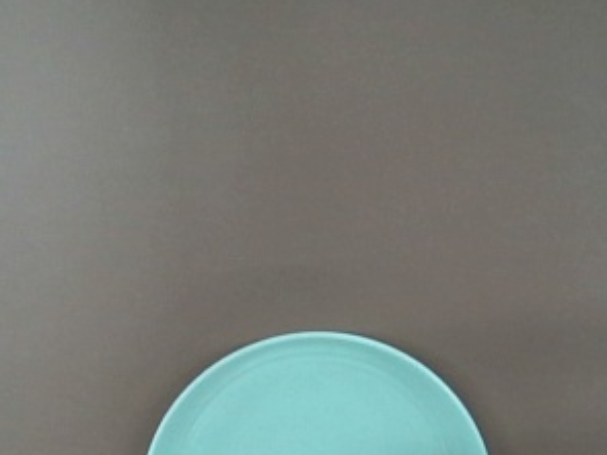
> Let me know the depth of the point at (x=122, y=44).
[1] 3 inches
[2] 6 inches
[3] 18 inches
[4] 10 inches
3
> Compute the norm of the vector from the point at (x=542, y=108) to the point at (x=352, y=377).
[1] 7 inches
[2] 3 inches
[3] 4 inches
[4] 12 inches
1
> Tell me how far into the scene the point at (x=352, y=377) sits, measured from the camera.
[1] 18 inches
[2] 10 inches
1
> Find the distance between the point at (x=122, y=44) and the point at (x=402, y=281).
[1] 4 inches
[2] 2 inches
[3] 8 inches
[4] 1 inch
3
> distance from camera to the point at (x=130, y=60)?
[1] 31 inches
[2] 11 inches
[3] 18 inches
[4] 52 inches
3
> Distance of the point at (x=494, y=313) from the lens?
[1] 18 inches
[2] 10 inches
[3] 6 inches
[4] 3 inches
1
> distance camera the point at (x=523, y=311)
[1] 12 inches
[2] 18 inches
2
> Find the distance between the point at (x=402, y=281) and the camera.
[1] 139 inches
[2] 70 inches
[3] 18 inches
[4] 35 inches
3
